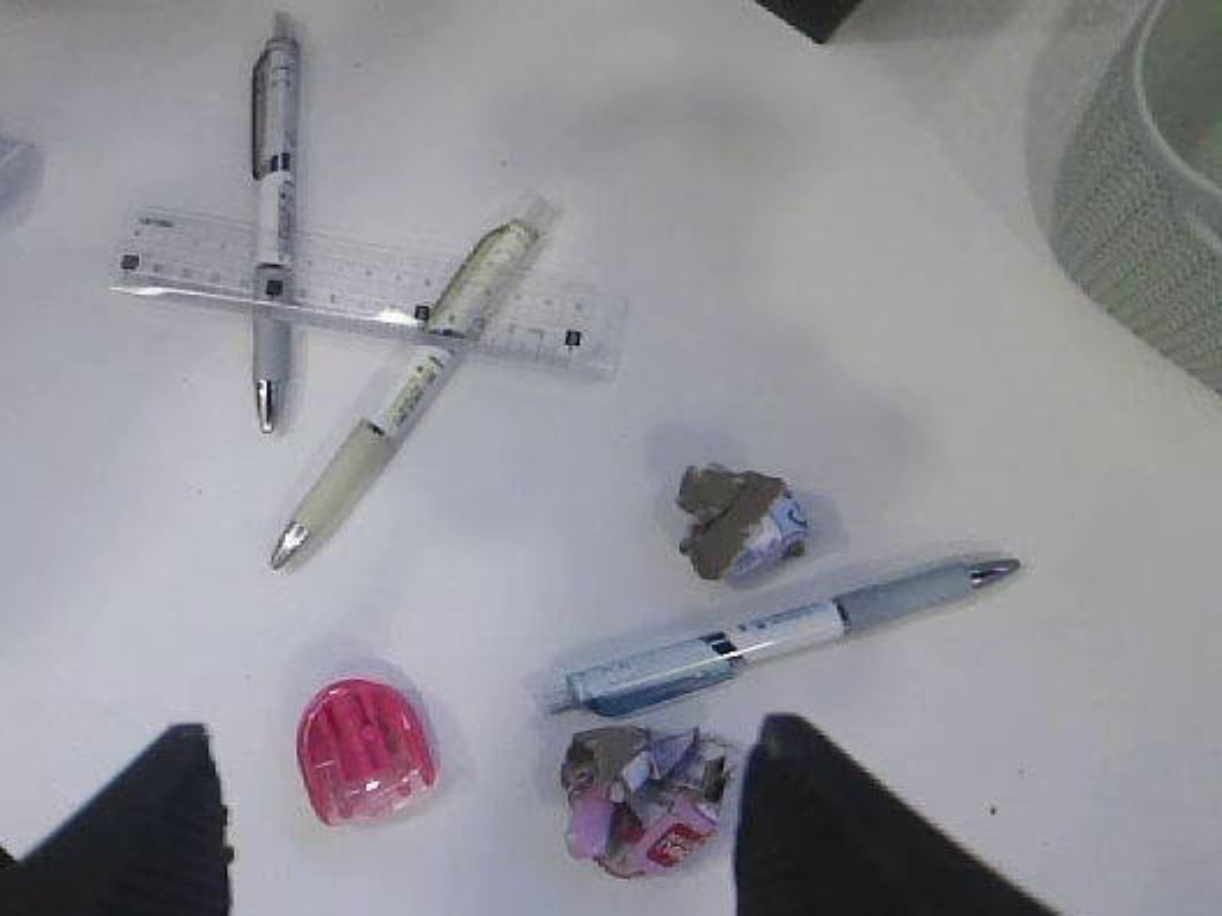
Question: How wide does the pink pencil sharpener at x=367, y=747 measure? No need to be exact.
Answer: 39 mm

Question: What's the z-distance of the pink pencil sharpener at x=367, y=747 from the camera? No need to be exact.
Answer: 336 mm

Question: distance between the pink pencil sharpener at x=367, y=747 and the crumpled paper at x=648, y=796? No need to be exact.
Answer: 83 mm

